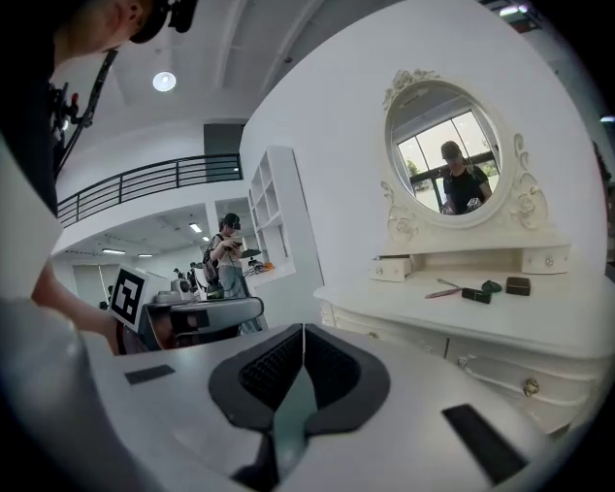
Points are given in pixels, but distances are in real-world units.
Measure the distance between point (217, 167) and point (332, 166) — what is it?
338.6cm

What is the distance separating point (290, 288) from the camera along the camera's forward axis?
3.752 ft

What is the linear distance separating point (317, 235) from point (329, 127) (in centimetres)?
82.3

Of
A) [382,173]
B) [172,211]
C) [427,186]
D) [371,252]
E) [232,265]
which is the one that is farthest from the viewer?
[172,211]

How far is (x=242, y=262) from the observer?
2332 mm

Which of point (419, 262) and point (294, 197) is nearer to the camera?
point (419, 262)

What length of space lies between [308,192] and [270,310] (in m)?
1.007

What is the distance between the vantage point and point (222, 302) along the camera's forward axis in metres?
0.140

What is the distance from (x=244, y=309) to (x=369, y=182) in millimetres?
822

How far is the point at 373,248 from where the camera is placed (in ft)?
2.641

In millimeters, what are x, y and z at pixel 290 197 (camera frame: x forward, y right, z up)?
(1221, -145, 417)

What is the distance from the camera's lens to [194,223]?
3452mm

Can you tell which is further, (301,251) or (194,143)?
(194,143)

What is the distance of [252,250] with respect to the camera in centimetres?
234.6

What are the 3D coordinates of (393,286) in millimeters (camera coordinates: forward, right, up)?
(437, 286, -135)

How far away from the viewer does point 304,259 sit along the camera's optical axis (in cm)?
123.2

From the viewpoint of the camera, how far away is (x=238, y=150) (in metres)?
3.236
